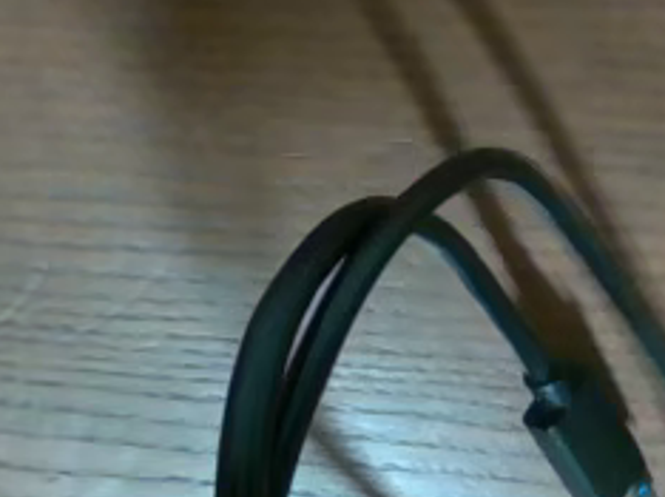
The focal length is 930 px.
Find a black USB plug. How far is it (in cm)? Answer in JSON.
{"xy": [575, 418], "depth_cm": 17.2}
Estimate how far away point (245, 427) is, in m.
0.090
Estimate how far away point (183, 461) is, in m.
0.183
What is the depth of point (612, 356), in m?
0.173
